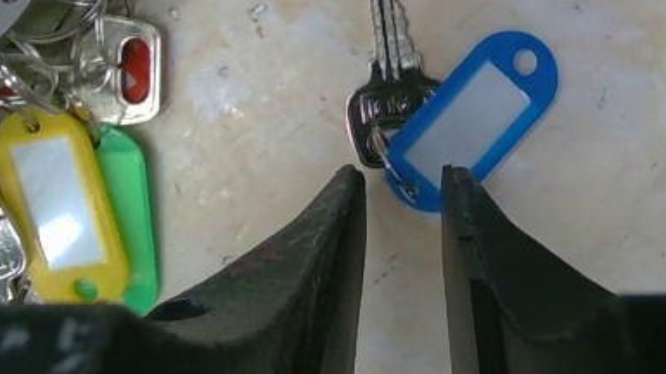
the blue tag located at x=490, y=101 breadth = 2.2 cm
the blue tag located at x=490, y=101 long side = 4.9 cm
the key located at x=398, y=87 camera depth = 15.8 cm
